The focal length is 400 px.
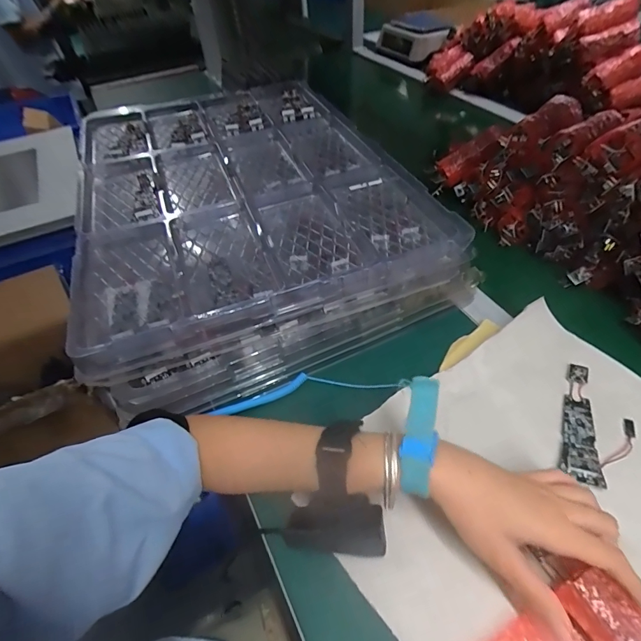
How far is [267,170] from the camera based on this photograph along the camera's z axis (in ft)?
1.871

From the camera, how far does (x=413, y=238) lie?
0.455 m

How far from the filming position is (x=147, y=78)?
1.092m

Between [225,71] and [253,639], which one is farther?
[225,71]

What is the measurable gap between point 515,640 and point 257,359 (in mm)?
285

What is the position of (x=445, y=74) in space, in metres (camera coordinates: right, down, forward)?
(0.290, -0.569, 0.916)

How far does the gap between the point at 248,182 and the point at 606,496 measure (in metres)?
0.526

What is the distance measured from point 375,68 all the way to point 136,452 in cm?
126.3

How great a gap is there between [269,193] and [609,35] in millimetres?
705

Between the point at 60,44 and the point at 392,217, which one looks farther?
the point at 60,44

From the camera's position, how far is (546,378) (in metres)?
0.388

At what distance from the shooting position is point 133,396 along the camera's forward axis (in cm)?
35.5

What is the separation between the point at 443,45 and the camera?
102.4 centimetres

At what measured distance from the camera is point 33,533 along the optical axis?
207 mm

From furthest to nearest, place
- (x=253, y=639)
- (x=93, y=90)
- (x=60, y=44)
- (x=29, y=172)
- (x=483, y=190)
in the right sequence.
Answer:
(x=60, y=44) > (x=93, y=90) > (x=29, y=172) > (x=483, y=190) > (x=253, y=639)

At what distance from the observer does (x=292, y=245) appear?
43.9 cm

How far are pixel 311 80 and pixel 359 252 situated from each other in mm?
1126

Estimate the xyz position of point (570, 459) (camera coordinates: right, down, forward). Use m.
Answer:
(0.210, 0.116, 0.332)

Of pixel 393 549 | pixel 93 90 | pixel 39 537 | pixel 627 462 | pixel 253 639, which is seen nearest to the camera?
pixel 39 537

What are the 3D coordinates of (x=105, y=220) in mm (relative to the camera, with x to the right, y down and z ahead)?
(-275, -127, 505)

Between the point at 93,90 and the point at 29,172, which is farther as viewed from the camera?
the point at 93,90

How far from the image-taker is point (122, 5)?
6.058 ft

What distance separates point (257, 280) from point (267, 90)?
0.497m
